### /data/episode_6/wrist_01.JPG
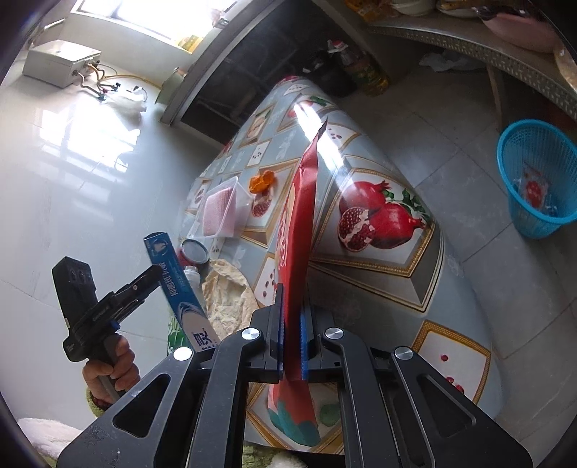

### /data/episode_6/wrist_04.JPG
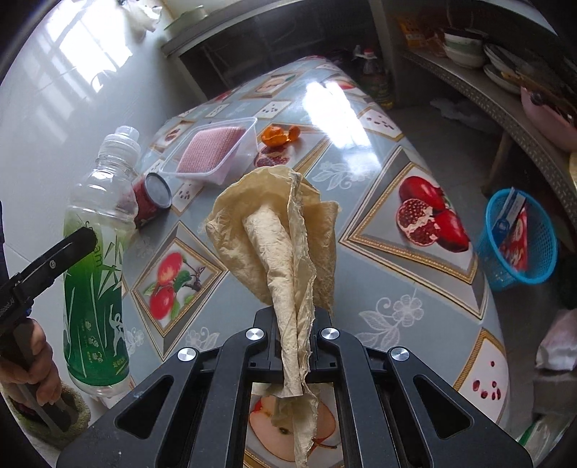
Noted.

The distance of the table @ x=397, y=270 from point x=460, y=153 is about 874 mm.
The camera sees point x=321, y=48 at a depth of 983 mm.
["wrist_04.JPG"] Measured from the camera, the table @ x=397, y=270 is 141 mm away.
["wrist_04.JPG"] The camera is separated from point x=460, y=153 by 667 mm.
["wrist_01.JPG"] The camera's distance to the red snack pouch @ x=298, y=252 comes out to 106 mm.
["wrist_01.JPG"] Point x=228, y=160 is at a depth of 580 mm.
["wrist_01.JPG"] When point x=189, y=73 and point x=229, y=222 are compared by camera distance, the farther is point x=189, y=73.
